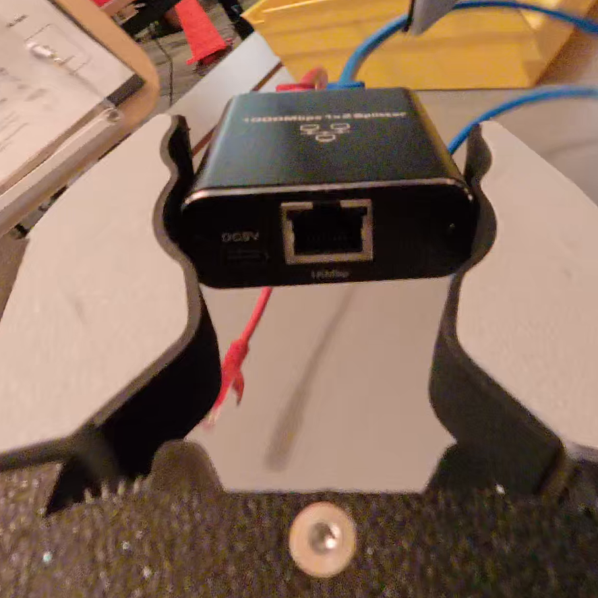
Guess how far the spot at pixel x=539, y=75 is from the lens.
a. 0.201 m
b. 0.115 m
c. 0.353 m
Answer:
c.
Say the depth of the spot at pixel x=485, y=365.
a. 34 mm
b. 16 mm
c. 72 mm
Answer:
c.
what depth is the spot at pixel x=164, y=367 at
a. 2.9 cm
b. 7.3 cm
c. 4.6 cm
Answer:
b.
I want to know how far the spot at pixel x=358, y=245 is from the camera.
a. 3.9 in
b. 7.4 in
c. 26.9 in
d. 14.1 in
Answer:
a.
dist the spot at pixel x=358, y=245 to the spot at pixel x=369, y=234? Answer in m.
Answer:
0.003 m
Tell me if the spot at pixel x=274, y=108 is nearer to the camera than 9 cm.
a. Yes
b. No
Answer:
b.
